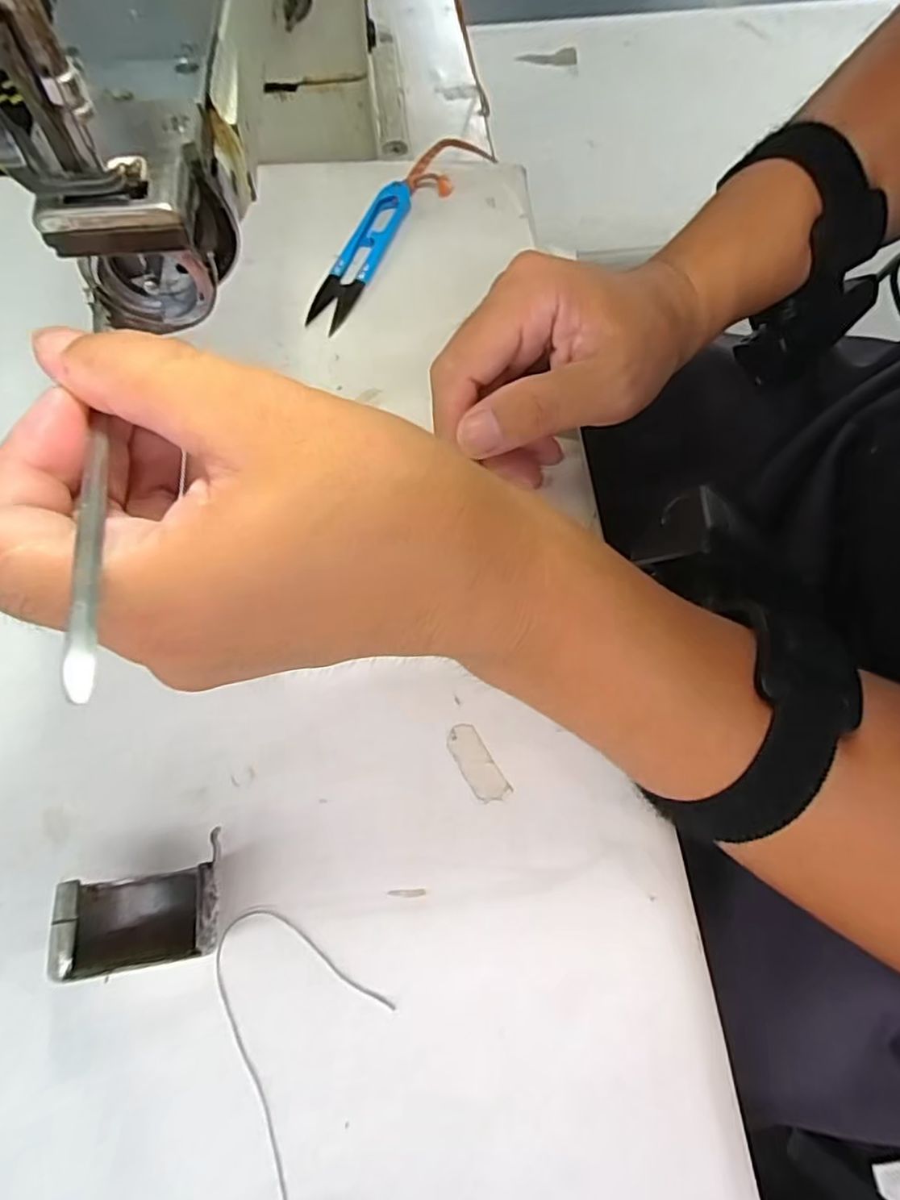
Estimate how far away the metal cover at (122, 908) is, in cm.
20.0
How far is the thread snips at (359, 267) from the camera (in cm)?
33.4
